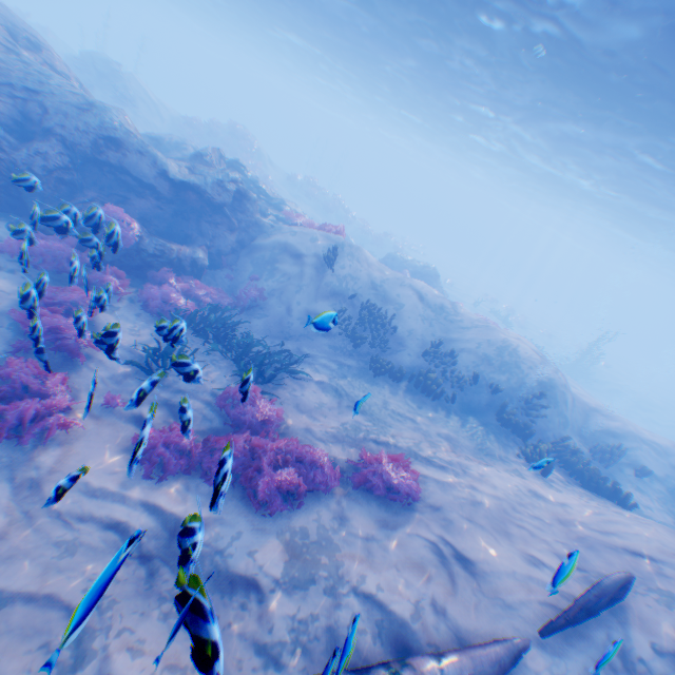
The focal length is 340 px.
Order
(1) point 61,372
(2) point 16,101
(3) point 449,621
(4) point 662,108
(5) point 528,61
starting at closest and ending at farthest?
(3) point 449,621, (1) point 61,372, (2) point 16,101, (4) point 662,108, (5) point 528,61

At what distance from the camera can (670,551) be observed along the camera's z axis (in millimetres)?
6781

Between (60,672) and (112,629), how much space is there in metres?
0.56

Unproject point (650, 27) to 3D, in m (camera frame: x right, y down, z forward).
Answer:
(8.74, -8.66, 9.44)

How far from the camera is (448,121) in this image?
29.8 m

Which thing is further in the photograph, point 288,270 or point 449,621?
point 288,270

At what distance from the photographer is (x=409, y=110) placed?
33156mm

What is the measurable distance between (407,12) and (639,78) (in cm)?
1005

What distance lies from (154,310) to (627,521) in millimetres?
12962

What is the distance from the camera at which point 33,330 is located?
439 centimetres

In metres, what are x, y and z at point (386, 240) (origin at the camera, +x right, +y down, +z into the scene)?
(5.39, -10.62, 37.12)

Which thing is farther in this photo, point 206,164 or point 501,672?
point 206,164

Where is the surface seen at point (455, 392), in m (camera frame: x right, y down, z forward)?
(4.14, 1.95, 11.88)

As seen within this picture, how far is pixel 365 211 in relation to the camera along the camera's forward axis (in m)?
63.5

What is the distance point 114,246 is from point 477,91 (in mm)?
22568

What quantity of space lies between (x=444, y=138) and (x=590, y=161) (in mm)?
19776

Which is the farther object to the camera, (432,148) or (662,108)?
(432,148)

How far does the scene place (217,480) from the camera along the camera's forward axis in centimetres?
252

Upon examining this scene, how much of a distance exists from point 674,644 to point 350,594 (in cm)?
510

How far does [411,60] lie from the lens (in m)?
20.7

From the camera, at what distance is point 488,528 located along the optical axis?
6.81 meters

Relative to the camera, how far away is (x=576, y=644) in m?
5.11

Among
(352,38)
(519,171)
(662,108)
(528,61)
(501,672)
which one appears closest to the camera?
(501,672)
